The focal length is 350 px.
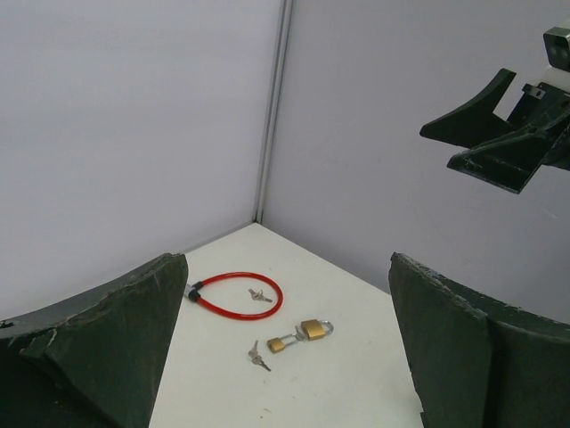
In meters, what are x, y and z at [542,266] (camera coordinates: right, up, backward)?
(0.564, -0.106, -0.756)

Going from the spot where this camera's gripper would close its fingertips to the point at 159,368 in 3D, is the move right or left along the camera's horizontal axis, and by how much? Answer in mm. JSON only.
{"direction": "left", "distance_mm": 44}

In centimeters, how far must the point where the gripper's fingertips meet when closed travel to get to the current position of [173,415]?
56.5

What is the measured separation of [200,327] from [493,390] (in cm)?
74.5

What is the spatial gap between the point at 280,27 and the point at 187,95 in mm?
357

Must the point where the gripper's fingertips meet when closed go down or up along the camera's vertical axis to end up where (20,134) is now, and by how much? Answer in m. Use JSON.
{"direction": "up", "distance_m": 0.160}

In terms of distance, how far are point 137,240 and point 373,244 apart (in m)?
0.634

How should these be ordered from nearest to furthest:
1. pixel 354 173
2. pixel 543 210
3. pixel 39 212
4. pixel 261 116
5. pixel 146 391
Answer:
1. pixel 146 391
2. pixel 39 212
3. pixel 543 210
4. pixel 354 173
5. pixel 261 116

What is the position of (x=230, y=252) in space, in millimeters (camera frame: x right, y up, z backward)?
(-160, -102, -1013)

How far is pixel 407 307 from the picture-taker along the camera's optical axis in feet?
0.406

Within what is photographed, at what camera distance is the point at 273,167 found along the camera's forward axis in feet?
3.742

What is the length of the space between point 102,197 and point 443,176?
77.9 centimetres

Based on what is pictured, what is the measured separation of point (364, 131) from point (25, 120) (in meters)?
0.732

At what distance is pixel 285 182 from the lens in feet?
3.695

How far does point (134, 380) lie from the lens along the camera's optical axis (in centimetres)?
10.2

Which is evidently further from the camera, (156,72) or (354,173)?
(354,173)

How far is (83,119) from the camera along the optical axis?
0.657 m

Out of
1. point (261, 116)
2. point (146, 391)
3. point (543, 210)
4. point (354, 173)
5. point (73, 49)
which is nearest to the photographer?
point (146, 391)

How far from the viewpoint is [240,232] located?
1.121 meters

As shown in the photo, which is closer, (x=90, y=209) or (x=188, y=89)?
(x=90, y=209)

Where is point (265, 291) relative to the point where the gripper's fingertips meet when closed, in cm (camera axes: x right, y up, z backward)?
(-5.0, -16.9, -74.0)

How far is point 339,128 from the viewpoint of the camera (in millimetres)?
960

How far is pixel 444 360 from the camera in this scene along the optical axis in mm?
94

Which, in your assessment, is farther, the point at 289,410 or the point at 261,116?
the point at 261,116

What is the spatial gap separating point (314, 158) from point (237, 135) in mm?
236

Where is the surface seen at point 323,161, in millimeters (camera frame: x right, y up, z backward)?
(112, 162, -1019)

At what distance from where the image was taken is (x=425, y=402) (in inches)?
4.28
